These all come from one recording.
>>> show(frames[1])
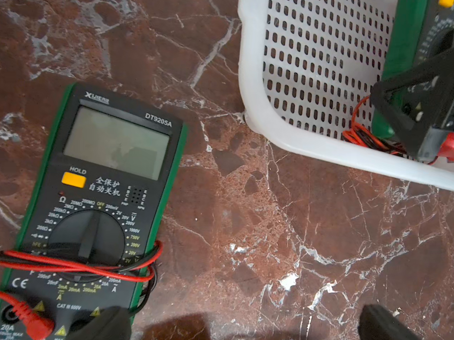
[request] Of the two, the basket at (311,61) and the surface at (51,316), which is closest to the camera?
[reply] Between the basket at (311,61) and the surface at (51,316), the one more in the foreground is the surface at (51,316).
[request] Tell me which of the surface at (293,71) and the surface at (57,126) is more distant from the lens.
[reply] Looking at the surface at (293,71) and the surface at (57,126), the one further back is the surface at (293,71).
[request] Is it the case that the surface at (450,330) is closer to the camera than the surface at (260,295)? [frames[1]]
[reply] No.
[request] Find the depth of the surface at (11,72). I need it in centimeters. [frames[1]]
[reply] From the lens, the surface at (11,72) is about 19.2 centimetres away.
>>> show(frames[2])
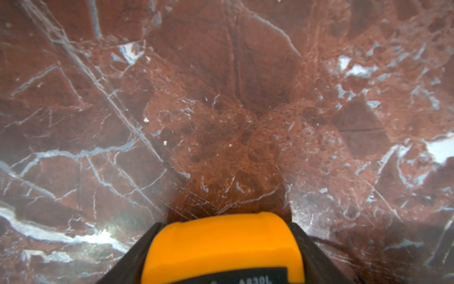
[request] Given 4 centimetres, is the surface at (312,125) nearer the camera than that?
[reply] No.
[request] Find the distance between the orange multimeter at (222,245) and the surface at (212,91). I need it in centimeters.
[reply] The surface at (212,91) lies at a distance from the orange multimeter at (222,245) of about 6.9 centimetres.
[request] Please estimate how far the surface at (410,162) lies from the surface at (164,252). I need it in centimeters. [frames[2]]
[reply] From the surface at (410,162) to the surface at (164,252) it is 13.2 centimetres.
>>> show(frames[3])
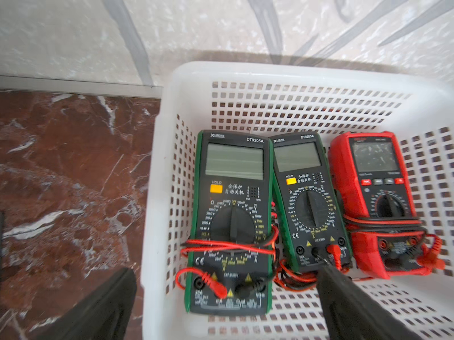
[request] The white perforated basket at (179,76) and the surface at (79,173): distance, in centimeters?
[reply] In the real scene, the white perforated basket at (179,76) and the surface at (79,173) are separated by 19.7 centimetres, point to point.
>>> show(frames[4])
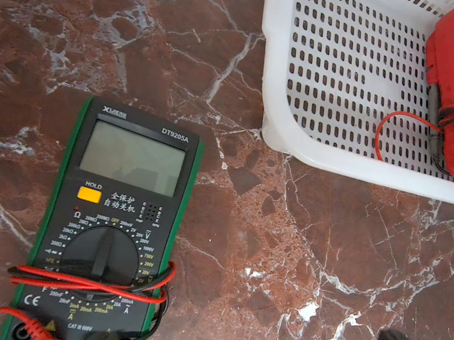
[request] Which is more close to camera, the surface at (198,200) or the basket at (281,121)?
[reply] Measured from the camera, the closer of the surface at (198,200) and the basket at (281,121) is the basket at (281,121).
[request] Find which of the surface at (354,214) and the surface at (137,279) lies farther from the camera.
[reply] Checking the surface at (354,214) against the surface at (137,279), the farther from the camera turns out to be the surface at (354,214).
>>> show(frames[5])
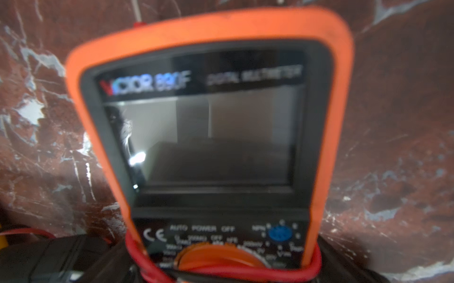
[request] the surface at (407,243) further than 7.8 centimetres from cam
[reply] Yes.
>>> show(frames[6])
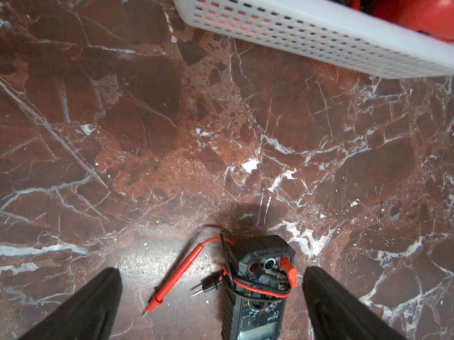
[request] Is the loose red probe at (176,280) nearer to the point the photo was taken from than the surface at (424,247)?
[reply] Yes.
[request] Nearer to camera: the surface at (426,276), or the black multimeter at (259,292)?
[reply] Looking at the surface at (426,276) and the black multimeter at (259,292), what sits nearer the lens is the black multimeter at (259,292).
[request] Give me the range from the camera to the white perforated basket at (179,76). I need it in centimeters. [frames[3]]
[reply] The camera depth at the white perforated basket at (179,76) is 19.8 centimetres.
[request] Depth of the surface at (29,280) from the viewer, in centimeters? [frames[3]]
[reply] The surface at (29,280) sits 23.3 centimetres from the camera.
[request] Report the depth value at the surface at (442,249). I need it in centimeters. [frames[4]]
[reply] The surface at (442,249) lies at roughly 29.3 centimetres from the camera.
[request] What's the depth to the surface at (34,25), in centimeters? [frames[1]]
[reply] From where the picture was taken, the surface at (34,25) is about 19.9 centimetres away.
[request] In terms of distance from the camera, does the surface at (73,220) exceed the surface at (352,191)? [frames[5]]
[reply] Yes.
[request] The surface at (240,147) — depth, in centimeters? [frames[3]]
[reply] The surface at (240,147) lies at roughly 21.3 centimetres from the camera.
